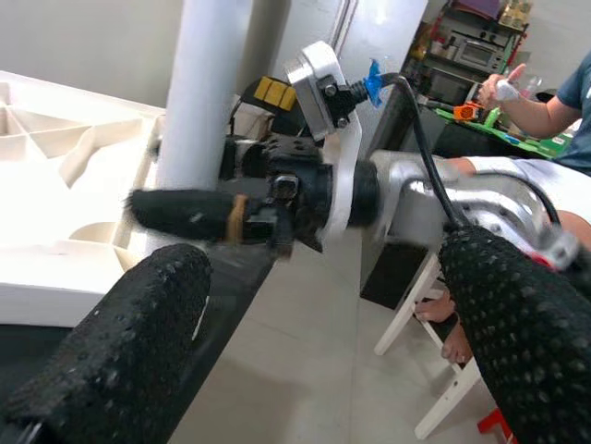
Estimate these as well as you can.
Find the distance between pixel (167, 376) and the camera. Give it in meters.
That's 0.072 m.
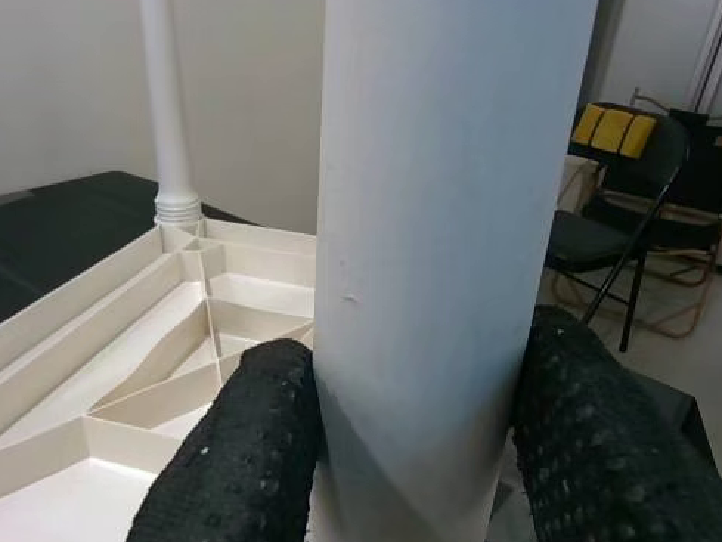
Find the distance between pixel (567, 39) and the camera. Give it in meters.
That's 0.070 m.
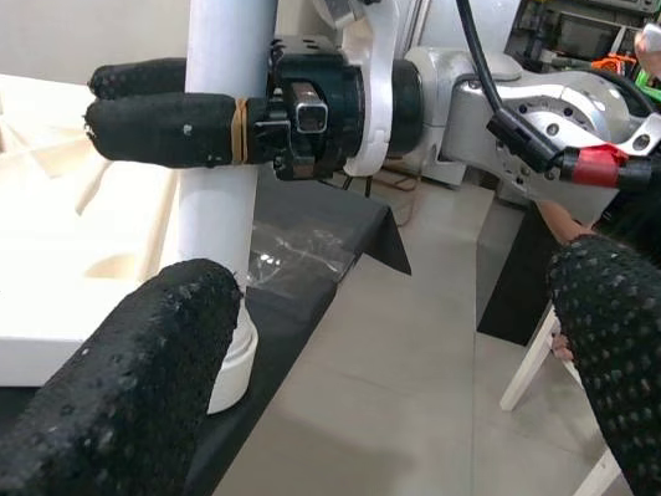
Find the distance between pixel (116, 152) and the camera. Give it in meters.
That's 0.198 m.
